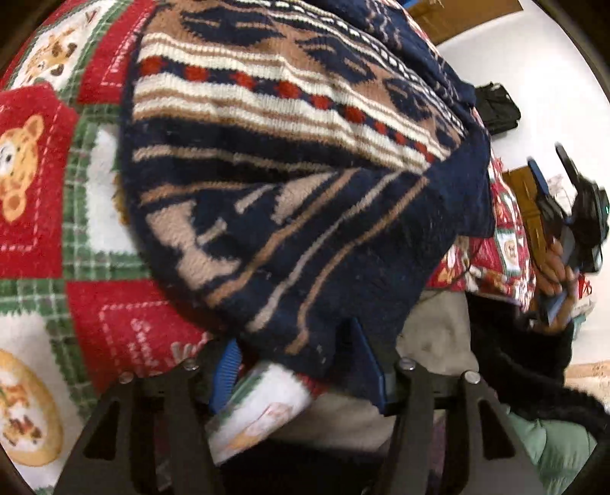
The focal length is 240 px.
Need to know the nearer one: the surface at (282, 69) or the surface at (357, 102).
That's the surface at (282, 69).

Depth-wise, which is further back, the surface at (280, 398) or the surface at (389, 123)?
Probably the surface at (389, 123).

Does the surface at (398, 184) fall at a range of less than 2 inches from the camera?
No.

The surface at (190, 114): more than 6 inches from the lens or not?
No.

Depth reading at the surface at (294, 306) in inches?
4.0 inches.

